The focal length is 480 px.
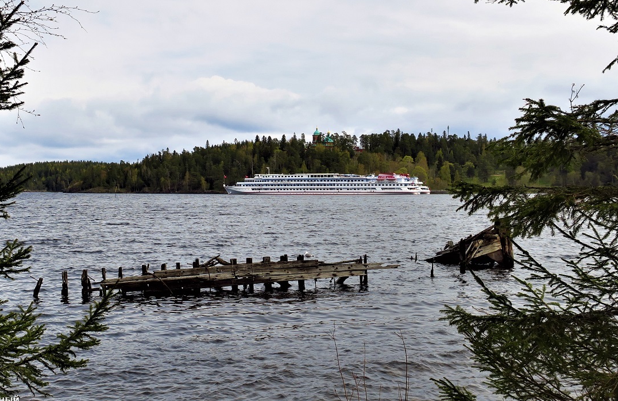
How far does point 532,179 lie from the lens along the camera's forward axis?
4326mm

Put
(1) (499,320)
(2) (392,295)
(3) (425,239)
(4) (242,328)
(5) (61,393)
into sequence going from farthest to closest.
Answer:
1. (3) (425,239)
2. (2) (392,295)
3. (4) (242,328)
4. (5) (61,393)
5. (1) (499,320)

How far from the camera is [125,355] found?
12.8 meters

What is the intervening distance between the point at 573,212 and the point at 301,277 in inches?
689

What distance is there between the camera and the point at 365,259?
76.3 ft

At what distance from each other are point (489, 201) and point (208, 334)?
12101 millimetres

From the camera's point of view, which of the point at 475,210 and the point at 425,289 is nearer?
the point at 475,210

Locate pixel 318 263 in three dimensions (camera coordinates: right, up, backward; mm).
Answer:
(426, -2864, -21421)

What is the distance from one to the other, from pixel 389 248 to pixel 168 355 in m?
25.2

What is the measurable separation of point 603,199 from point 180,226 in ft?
176

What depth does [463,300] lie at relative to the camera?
19107 millimetres

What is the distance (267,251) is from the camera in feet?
111

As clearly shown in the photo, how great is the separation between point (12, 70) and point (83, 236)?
45121 millimetres

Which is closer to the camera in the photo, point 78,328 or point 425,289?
point 78,328

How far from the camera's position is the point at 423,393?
33.7 feet

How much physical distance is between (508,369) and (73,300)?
18912 mm

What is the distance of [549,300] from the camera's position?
16667 mm

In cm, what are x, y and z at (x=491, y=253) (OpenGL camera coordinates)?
(1063, -307, -2768)

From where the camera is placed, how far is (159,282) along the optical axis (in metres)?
19.2

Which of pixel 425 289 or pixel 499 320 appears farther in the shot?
pixel 425 289

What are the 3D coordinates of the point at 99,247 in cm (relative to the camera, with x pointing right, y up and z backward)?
(-1611, -360, -3658)

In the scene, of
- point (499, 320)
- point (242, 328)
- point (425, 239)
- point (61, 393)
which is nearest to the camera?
point (499, 320)

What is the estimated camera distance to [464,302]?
731 inches
